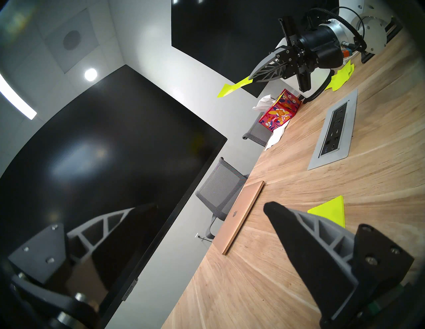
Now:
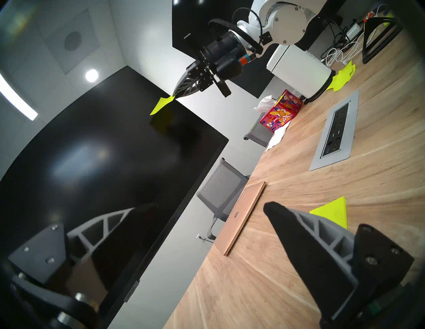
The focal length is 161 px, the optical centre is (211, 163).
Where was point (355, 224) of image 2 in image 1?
[353, 223]
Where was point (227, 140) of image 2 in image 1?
[225, 139]
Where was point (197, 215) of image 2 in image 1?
[196, 215]
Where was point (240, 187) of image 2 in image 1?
[239, 186]
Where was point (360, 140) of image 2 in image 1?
[358, 139]
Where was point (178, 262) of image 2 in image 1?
[177, 261]
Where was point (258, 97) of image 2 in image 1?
[257, 96]
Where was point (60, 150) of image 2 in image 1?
[58, 149]
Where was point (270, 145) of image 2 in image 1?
[268, 145]
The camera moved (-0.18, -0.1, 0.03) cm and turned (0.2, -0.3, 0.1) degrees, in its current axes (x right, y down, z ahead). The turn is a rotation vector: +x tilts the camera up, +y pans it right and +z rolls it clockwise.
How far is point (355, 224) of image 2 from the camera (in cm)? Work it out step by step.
In image 1: (353, 223)
Lens distortion: too large to triangulate
Depth ≈ 19.6 cm
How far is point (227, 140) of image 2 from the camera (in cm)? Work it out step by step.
In image 1: (225, 139)
Lens distortion: small
Without the rotation = (225, 139) rotated by (-0.2, 0.3, -0.1) degrees = (226, 140)
Parallax in x = 226 - 227 = -1 px, too small to triangulate
Depth ≈ 44.3 cm
